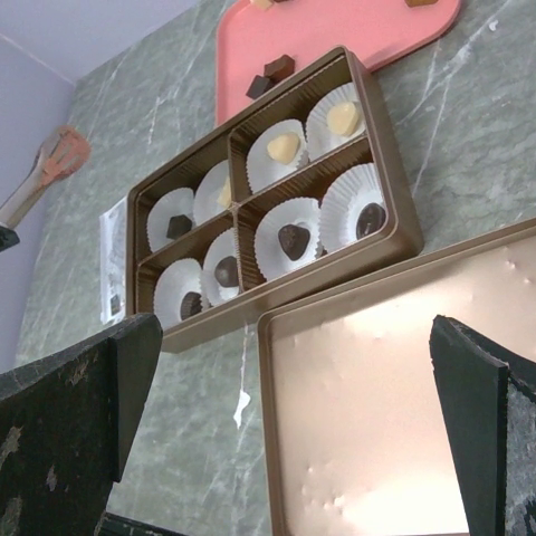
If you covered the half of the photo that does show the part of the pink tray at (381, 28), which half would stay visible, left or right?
left
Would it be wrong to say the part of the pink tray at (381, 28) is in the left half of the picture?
yes
